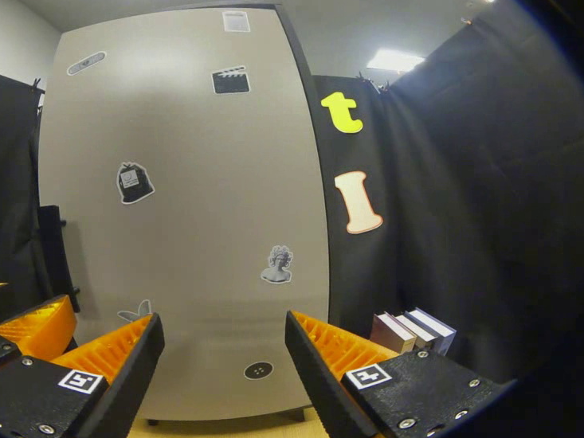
depth of pixel (399, 139): 103.0 centimetres
depth of pixel (409, 129): 101.7 centimetres
depth of pixel (111, 134): 16.3 centimetres
depth of pixel (107, 103): 15.8 centimetres
depth of pixel (407, 124): 102.3 centimetres
depth of pixel (358, 35): 179.6 centimetres
sensor-to-pixel (426, 264) distance: 96.7 centimetres
